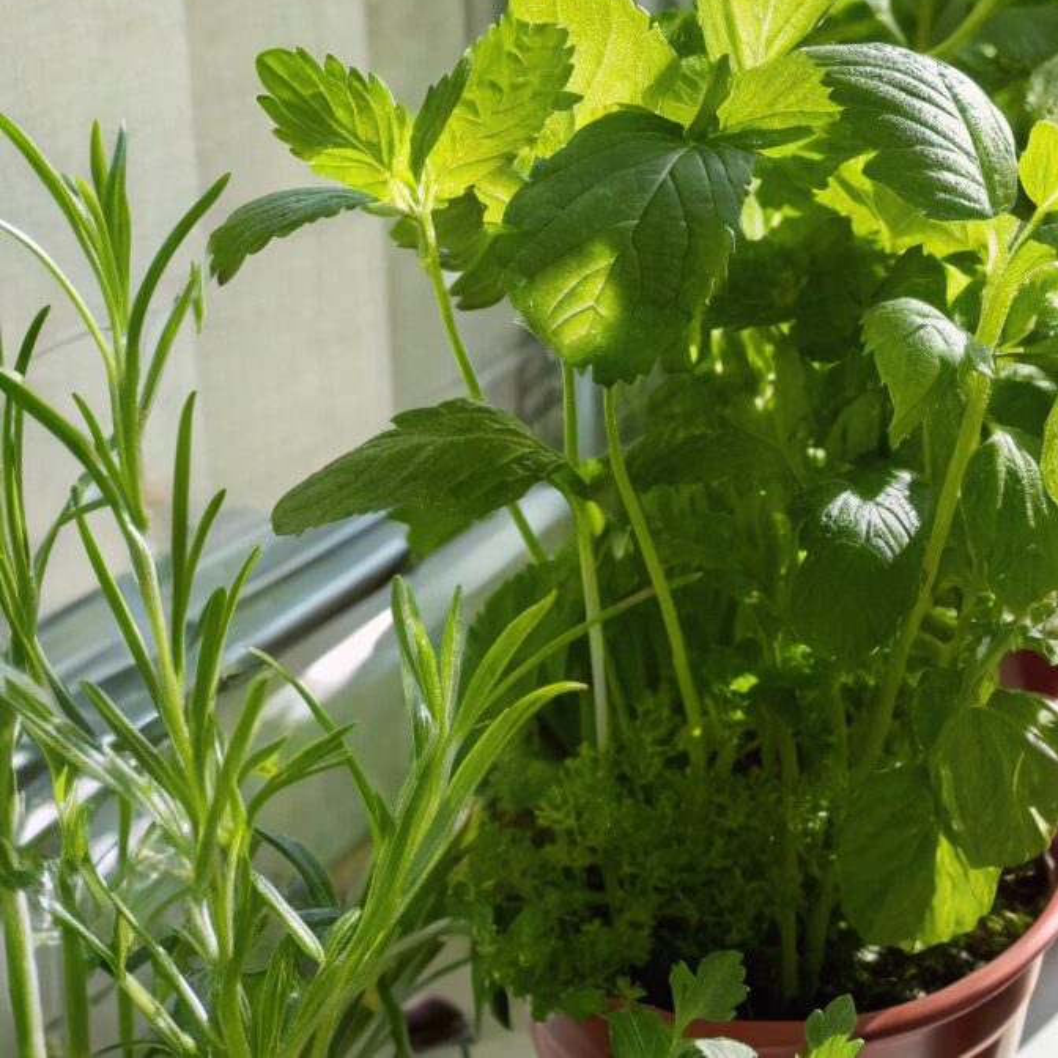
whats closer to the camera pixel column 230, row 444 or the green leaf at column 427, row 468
The green leaf at column 427, row 468 is in front.
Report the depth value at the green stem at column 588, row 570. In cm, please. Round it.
About 64 centimeters from the camera.
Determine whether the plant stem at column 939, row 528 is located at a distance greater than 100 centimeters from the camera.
No
